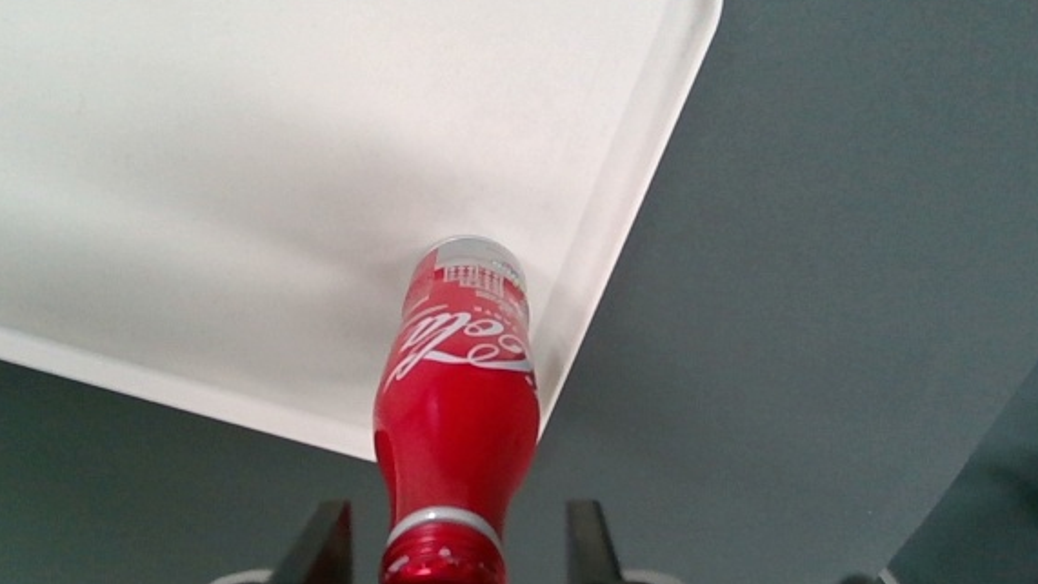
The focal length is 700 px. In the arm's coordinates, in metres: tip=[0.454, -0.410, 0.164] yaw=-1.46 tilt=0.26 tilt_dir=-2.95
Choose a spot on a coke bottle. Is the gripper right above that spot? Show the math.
Coke bottle: at (453, 439)
Where the gripper would land: (448, 534)
Offset right in the image ~ 0.001 m
Offset up in the image ~ 0.010 m
Image right, in the arm's axes = (cos(yaw), sin(yaw)) = (cos(-1.46), sin(-1.46)) = (0.111, -0.994)
Image up, in the arm's axes = (-sin(yaw), cos(yaw)) = (0.994, 0.111)
Move = offset right * image right + offset up * image up = 0.001 * (0.111, -0.994) + 0.010 * (0.994, 0.111) = (0.010, 0.000) m
Goal = tip + move = (0.454, -0.410) + (0.010, 0.000) = (0.464, -0.410) m
Distance to move = sqrt(0.010**2 + 0.000**2) = 0.010 m
Lined up (within 0.02 m)? 0.010 < 0.02, so yes
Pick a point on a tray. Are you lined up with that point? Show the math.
Tray: at (175, 130)
Where the gripper would land: (448, 534)
Offset right in the image ~ -0.110 m
Offset up in the image ~ 0.067 m
Image right, in the arm's axes = (cos(yaw), sin(yaw)) = (cos(-1.46), sin(-1.46)) = (0.111, -0.994)
Image up, in the arm's axes = (-sin(yaw), cos(yaw)) = (0.994, 0.111)
Move = offset right * image right + offset up * image up = -0.110 * (0.111, -0.994) + 0.067 * (0.994, 0.111) = (0.054, 0.117) m
Goal = tip + move = (0.454, -0.410) + (0.054, 0.117) = (0.508, -0.293) m
Distance to move = sqrt(0.054**2 + 0.117**2) = 0.129 m
Lined up (within 0.02 m)? 0.129 >= 0.02, so no
